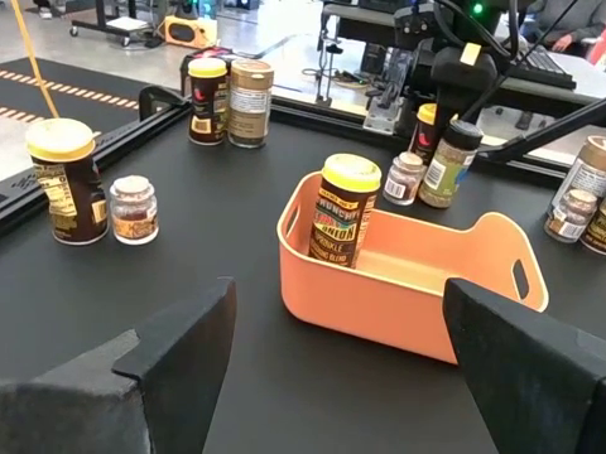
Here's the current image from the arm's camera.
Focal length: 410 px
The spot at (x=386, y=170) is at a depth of 0.606 m.
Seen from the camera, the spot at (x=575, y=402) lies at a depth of 0.062 m.
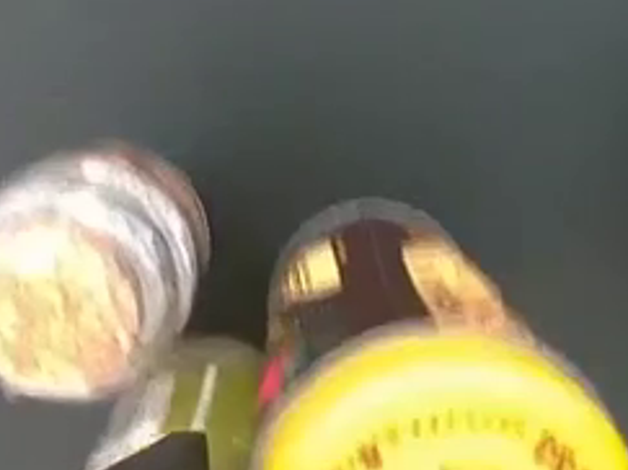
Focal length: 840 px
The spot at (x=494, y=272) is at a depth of 0.199 m.
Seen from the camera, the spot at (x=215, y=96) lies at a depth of 0.192 m.
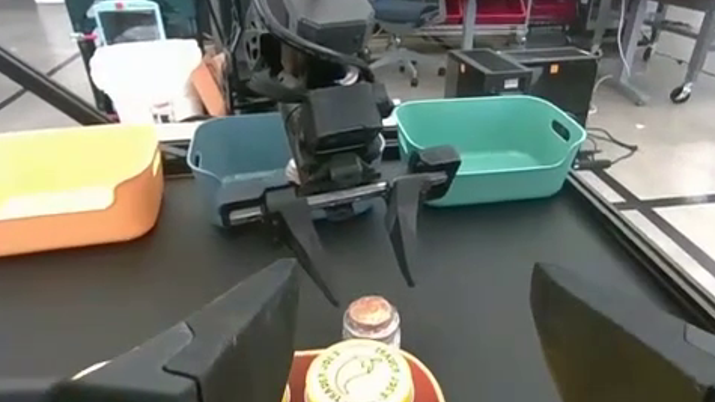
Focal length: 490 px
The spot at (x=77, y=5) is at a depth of 2.358 m.
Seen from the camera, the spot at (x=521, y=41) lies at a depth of 4.043 m.
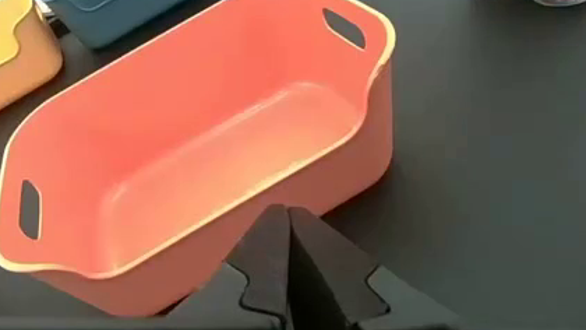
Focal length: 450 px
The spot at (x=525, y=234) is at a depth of 0.205 m.
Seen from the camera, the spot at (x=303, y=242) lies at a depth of 0.085 m.
